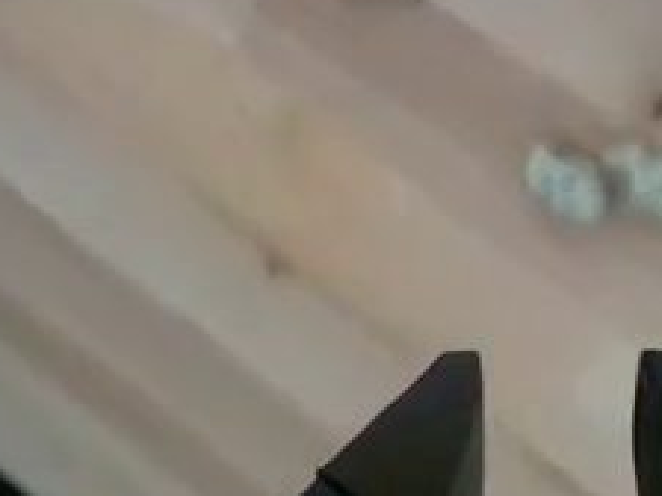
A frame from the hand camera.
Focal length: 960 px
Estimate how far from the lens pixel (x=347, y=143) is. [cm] 23.6 cm
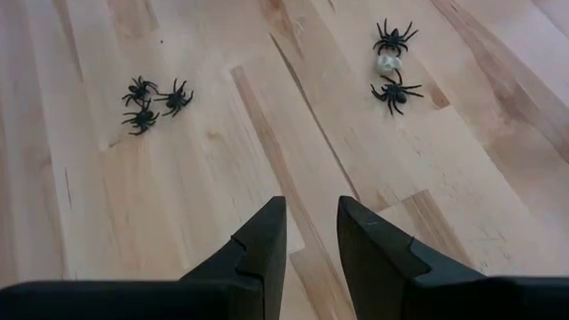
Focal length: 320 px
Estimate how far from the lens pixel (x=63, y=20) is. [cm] 33.4 cm
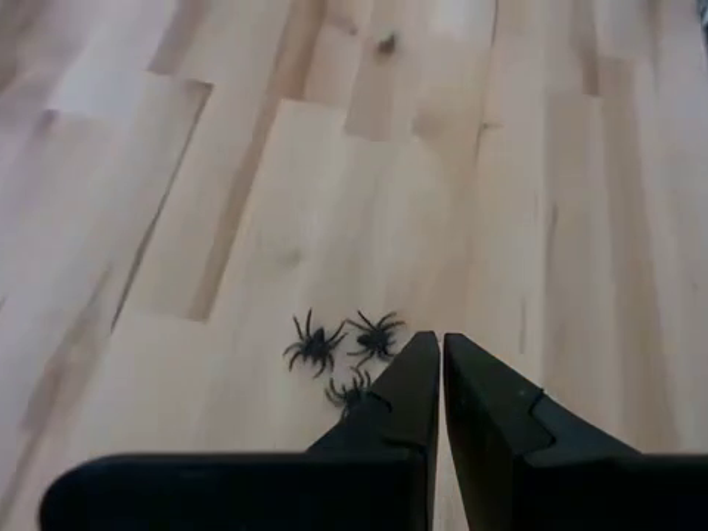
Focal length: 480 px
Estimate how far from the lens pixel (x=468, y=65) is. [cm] 33.9 cm
